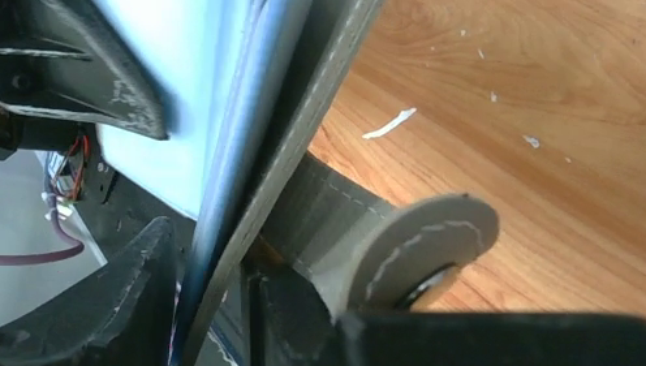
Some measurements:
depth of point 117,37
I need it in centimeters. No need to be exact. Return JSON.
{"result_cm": 17}
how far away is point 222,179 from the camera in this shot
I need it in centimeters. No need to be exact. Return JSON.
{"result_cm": 11}
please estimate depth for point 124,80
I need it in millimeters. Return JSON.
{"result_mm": 165}
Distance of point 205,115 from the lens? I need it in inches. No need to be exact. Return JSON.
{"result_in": 7}
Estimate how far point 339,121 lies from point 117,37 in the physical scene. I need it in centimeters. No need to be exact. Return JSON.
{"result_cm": 17}
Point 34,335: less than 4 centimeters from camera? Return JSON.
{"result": false}
